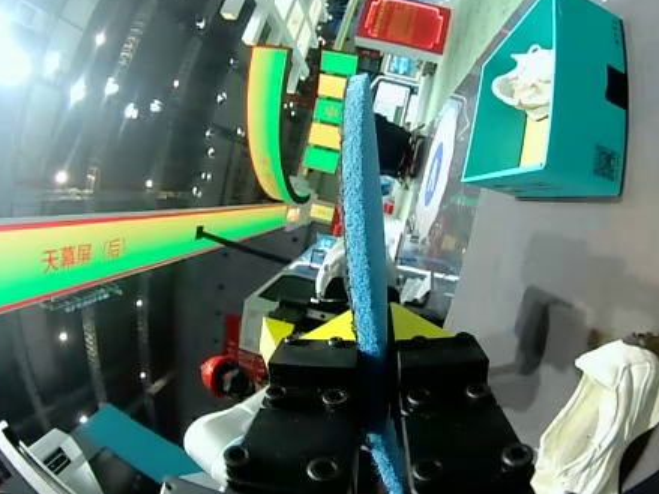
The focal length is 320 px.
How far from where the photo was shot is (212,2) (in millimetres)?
5012

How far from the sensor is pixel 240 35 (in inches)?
244.98

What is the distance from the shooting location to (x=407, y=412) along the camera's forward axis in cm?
7.4

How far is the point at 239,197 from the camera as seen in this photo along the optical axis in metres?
8.631

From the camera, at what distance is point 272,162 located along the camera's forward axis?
790.1 cm

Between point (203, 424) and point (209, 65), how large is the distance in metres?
7.309

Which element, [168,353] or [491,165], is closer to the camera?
[491,165]

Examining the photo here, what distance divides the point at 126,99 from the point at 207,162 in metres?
2.804

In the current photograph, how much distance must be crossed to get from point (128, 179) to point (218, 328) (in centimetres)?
421.9

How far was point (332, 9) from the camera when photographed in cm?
717.9

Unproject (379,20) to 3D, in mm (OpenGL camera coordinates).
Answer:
(1044, 5427, -6208)

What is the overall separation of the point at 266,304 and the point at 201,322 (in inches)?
121.46

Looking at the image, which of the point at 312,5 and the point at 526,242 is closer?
the point at 526,242

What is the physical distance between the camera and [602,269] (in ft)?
1.020

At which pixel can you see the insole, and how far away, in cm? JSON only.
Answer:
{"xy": [359, 189], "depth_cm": 8.7}

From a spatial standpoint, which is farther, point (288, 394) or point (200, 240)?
point (200, 240)

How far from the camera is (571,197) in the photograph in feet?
1.347

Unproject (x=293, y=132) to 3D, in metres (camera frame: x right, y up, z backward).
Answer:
(-1.028, 3.029, -8.174)
